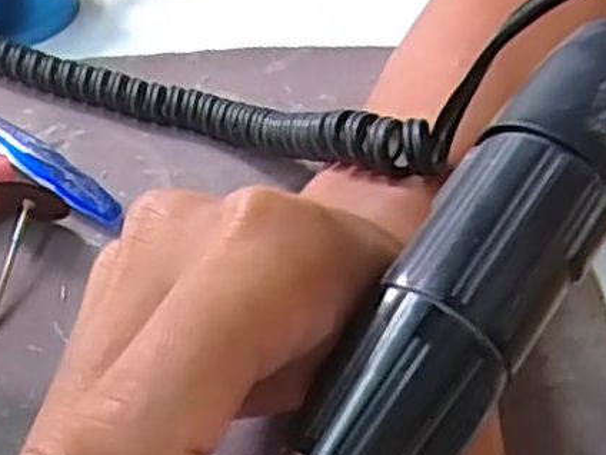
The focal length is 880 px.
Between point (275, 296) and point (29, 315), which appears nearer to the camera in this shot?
point (275, 296)

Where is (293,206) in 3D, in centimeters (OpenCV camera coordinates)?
(-0.2, -0.4, 15.1)

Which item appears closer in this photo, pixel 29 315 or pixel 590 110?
pixel 590 110

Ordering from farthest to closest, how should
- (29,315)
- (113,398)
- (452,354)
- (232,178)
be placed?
(232,178)
(29,315)
(452,354)
(113,398)

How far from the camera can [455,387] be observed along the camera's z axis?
14.5 cm

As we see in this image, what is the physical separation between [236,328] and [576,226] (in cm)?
6.4

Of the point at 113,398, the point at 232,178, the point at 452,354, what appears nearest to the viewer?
the point at 113,398

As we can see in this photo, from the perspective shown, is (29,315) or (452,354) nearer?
(452,354)

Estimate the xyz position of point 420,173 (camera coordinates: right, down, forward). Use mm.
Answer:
(30, -14, 226)

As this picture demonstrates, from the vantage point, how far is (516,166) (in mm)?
159

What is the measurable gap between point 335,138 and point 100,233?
0.290 ft

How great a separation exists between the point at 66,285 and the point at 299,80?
0.121m

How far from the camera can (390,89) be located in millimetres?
269

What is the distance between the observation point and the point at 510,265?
0.498 ft

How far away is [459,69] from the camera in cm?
26.1

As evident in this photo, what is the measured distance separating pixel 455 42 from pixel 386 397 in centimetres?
15.2

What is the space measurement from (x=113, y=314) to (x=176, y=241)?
0.057 ft

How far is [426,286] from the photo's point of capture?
0.149 meters

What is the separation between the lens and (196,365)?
0.425 ft

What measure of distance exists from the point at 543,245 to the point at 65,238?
17.5cm

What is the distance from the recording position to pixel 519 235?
0.504ft

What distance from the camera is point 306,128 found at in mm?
257

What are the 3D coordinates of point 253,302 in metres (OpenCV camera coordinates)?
(-0.008, 0.012, 0.138)
